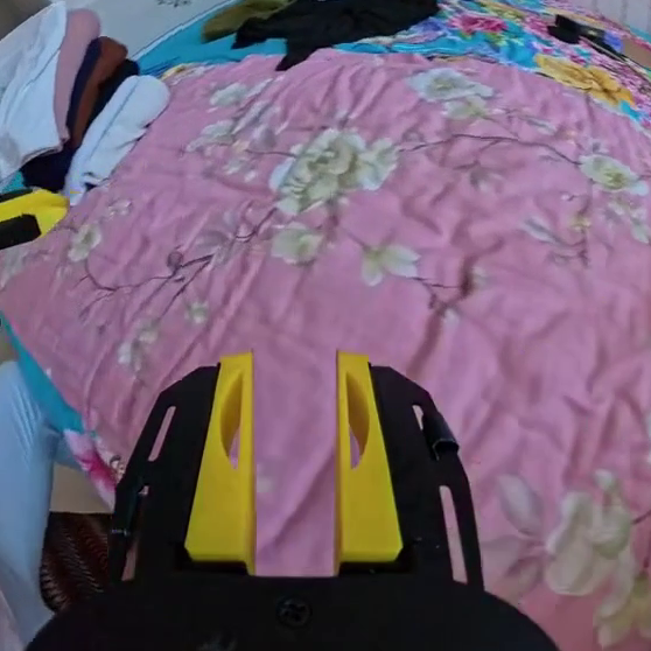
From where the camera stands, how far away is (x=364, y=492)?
68 millimetres

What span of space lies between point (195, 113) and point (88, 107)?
0.221m

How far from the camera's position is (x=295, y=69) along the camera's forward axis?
1.730ft

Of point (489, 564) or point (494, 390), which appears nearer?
point (489, 564)

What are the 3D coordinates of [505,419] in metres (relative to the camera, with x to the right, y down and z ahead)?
(0.135, 0.066, 0.219)

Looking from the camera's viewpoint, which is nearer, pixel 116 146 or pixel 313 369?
pixel 313 369

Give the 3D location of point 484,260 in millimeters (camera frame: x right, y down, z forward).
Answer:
(147, -61, 285)

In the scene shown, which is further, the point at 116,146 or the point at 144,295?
the point at 116,146

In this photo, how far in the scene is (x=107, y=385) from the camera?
313 millimetres

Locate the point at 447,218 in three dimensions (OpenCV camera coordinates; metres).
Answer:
(0.125, -0.109, 0.317)

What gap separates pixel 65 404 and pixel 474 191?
21.75 inches

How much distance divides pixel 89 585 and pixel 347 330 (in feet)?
1.794

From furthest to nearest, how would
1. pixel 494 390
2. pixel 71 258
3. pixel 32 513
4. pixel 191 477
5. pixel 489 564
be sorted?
pixel 71 258, pixel 32 513, pixel 494 390, pixel 489 564, pixel 191 477

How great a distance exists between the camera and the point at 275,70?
0.572 meters

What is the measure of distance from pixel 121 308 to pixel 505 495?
0.439m

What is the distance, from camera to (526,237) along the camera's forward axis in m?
0.287

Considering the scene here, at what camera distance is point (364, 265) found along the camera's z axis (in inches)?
11.92

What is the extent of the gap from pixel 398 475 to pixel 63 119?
0.722 m

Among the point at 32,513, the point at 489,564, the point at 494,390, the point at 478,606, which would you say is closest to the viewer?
the point at 478,606

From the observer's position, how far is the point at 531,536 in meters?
0.180

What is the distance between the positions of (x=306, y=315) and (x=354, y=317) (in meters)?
0.043

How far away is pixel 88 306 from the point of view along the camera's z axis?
0.380 meters

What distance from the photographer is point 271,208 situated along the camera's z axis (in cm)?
37.8
